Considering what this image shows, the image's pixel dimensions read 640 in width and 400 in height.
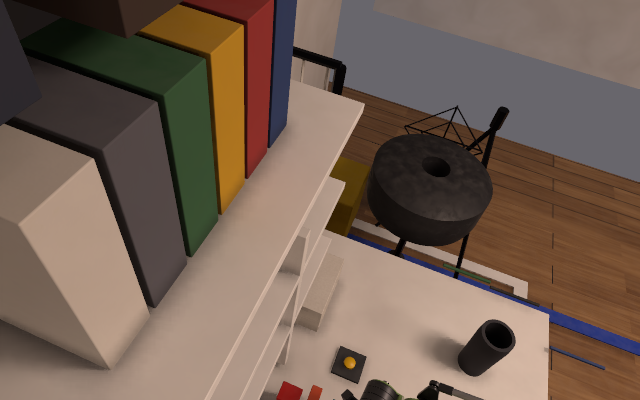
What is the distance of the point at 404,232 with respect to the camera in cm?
175.2

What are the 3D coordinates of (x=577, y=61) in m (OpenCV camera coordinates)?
(2.549, -1.371, 4.350)

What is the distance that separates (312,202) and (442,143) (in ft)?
4.236

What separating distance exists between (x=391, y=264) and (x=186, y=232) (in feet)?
3.793

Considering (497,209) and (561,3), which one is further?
(561,3)

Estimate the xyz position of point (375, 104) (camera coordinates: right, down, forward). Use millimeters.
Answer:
(456, -785, 3612)

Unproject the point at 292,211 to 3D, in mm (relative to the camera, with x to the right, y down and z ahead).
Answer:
(-46, 19, 731)

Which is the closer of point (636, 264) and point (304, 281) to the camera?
point (304, 281)

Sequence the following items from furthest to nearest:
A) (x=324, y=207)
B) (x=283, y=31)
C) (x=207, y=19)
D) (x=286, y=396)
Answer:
(x=286, y=396)
(x=324, y=207)
(x=283, y=31)
(x=207, y=19)

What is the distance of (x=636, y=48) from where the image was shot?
4.093m

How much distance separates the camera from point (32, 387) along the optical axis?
20.06 inches

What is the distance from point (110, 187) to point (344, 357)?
3.691 ft

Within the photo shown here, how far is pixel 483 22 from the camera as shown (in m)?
4.415

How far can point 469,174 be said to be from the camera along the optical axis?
1788mm

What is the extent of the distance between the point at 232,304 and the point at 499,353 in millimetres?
947

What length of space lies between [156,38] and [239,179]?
0.897 ft

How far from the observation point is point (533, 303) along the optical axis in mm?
1576

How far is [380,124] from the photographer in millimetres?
3446

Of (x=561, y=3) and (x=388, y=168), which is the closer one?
(x=388, y=168)

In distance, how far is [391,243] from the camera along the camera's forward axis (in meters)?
2.688

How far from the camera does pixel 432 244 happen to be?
177.3 cm

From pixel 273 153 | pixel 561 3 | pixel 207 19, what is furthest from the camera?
pixel 561 3

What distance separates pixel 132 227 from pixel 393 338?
116.7 centimetres
